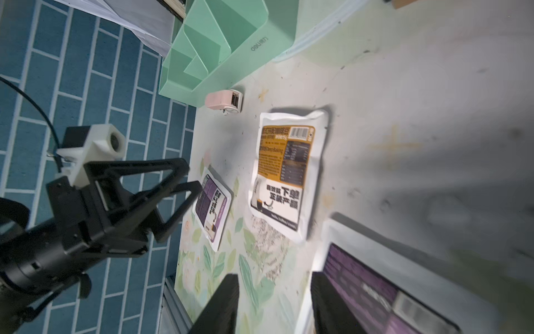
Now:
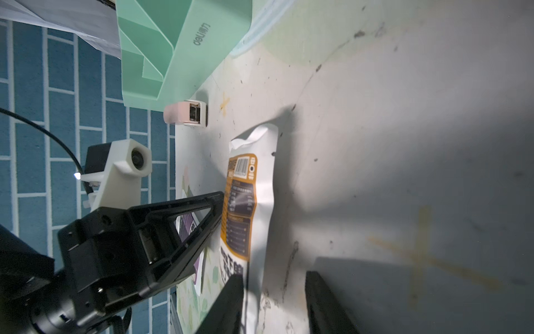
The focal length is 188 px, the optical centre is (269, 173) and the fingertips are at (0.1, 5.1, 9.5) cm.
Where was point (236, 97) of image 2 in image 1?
[276, 88]
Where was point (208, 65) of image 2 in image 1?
[251, 67]
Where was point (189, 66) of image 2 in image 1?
[236, 66]
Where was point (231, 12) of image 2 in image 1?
[284, 33]
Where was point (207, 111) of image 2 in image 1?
[242, 101]
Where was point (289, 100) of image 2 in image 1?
[321, 87]
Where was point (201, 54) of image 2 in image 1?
[251, 57]
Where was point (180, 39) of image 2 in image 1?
[242, 45]
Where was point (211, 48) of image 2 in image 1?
[261, 54]
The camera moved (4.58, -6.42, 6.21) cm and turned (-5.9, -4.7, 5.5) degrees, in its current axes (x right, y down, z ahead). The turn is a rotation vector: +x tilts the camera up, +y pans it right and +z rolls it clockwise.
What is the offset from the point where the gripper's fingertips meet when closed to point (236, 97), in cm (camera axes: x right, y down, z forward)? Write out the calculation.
In image 1: (276, 88)
Lens distortion: small
Corrected for the turn = (276, 88) rotated by (5.9, 4.7, -5.5) degrees = (283, 62)
Parallax in x = 283 − 236 = 47 px
Pixels from centre = 283 − 269 = 14 px
Depth = (focal length × move right − pixels from centre × move ahead) ÷ parallax = (188 × 4.58 − 14 × 6.21) ÷ 47 = (861.04 − 86.94) ÷ 47 = 774.1 ÷ 47 = 16.5 cm
Right of the camera ≈ -2.9 cm
Down from the camera ≈ -6.2 cm
From the fingertips = (right, down, depth) − fingertips = (-2.9, -6.2, 16.5) − (0.1, 5.1, 9.5) = (-3.0, -11.3, 7.0) cm
Is that point where the fingertips would close? no
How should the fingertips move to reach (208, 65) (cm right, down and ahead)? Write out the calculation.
In image 1: (251, 67)
Lens distortion: small
Corrected for the turn = (251, 67) rotated by (5.9, 4.7, -5.5) degrees = (254, 42)
Parallax in x = 254 − 208 = 46 px
Pixels from centre = 254 − 269 = -15 px
Depth = (focal length × move right − pixels from centre × move ahead) ÷ parallax = (188 × 4.58 − (-15) × 6.21) ÷ 46 = (861.04 − (-93.15)) ÷ 46 = 954.19 ÷ 46 = 20.7 cm
Right of the camera ≈ -6.8 cm
Down from the camera ≈ -11.1 cm
From the fingertips = (right, down, depth) − fingertips = (-6.8, -11.1, 20.7) − (0.1, 5.1, 9.5) = (-6.9, -16.2, 11.2) cm
Is that point where the fingertips would close? no
